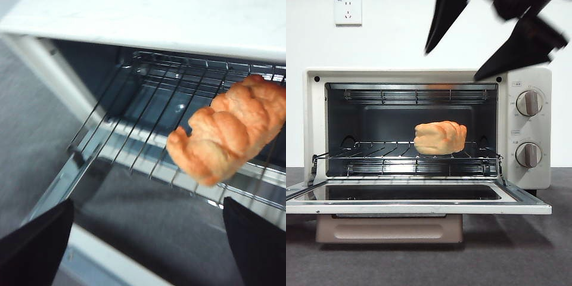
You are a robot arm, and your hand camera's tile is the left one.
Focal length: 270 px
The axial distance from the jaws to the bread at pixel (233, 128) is eight centimetres.
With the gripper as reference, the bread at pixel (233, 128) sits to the right.
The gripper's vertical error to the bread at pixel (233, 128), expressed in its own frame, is one centimetre up.
